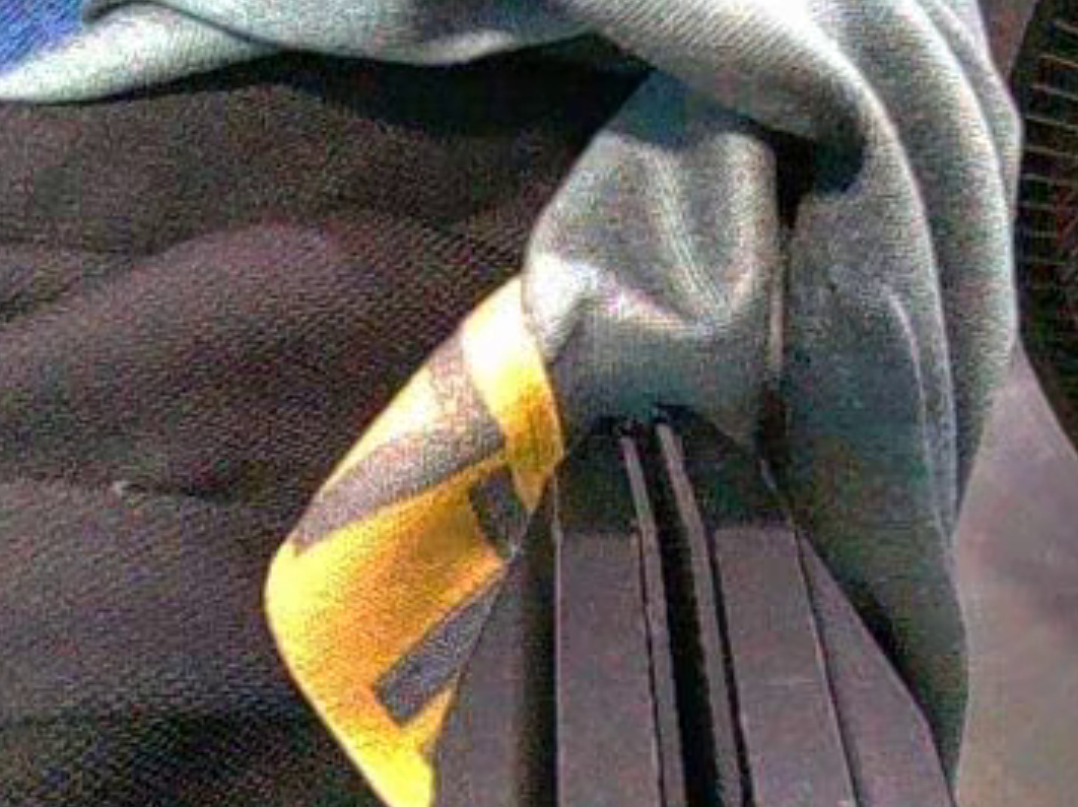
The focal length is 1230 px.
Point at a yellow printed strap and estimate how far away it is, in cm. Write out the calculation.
Position in the image: (382, 586)
Endpoints: (337, 734), (494, 292)
Apparent span = √((494 − 337)² + (734 − 292)²) = 469 px
Real span ≈ 4.0 cm
Depth = focal length × real span ÷ apparent span = 1230 × 4.0 ÷ 469 = 10.5 cm
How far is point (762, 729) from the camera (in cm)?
7.1
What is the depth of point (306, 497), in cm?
11.7
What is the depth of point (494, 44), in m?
0.11
